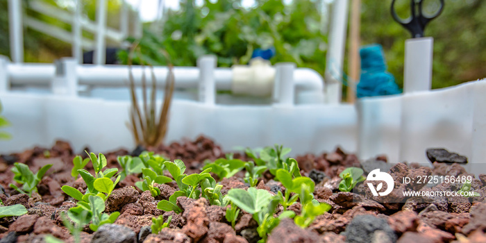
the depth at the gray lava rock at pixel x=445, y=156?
Roughly 41.5 centimeters from the viewpoint.
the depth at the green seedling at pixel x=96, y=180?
Roughly 30.8 centimeters from the viewpoint.
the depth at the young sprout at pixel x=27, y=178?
Roughly 39.4 centimeters from the viewpoint.
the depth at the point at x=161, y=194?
Roughly 34.4 centimeters from the viewpoint.
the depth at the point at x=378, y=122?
Roughly 56.5 centimeters from the viewpoint.
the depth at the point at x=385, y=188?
Roughly 32.3 centimeters from the viewpoint.
